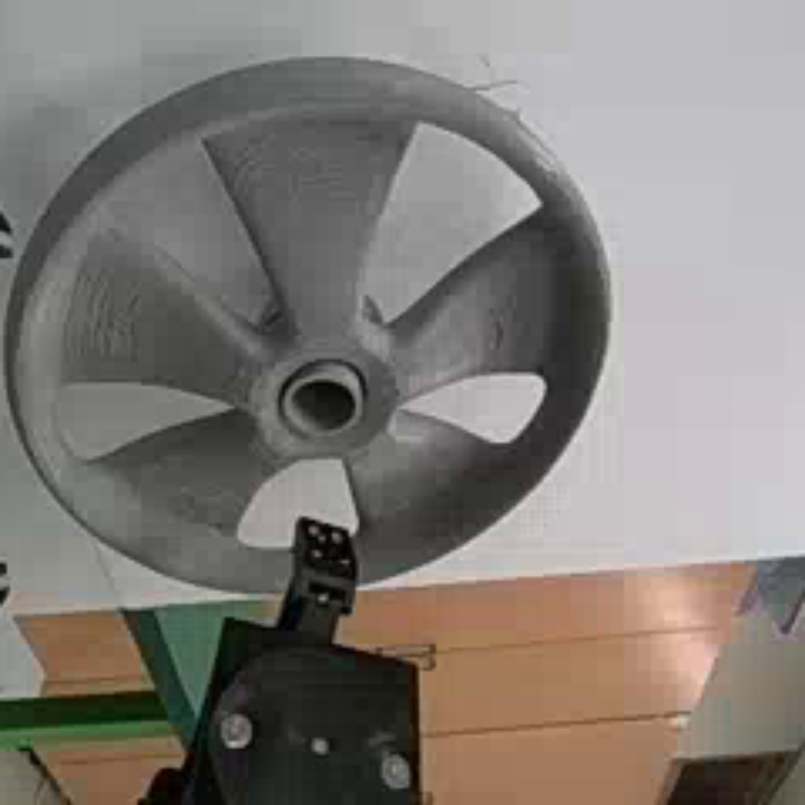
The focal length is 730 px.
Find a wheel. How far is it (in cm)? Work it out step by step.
Position in the image: (316, 219)
Edge pixels: (8, 327), (608, 327)
Size in pixels = 608 - 8 = 600 px
True size ≈ 26.4 cm
Depth = focal length · true size / size in pixels = 730 · 26.4 / 600 = 32.1 cm
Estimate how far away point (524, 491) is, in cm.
40.0
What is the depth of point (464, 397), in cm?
47.5
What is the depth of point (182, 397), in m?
0.47
